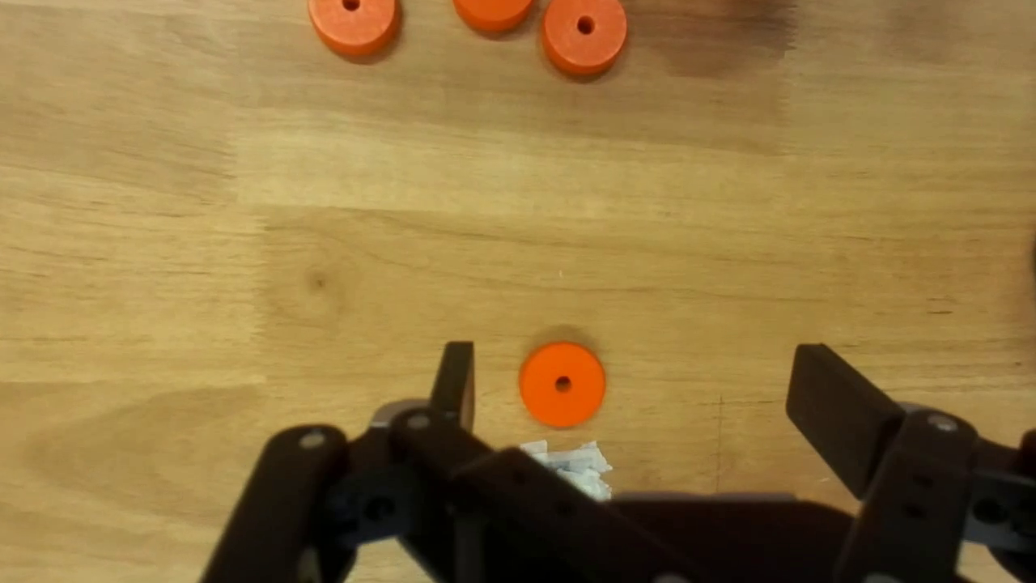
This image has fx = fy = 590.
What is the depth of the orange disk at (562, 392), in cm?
25.0
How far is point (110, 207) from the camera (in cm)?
24.3
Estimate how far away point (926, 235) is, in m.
0.282
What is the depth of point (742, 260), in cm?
27.2
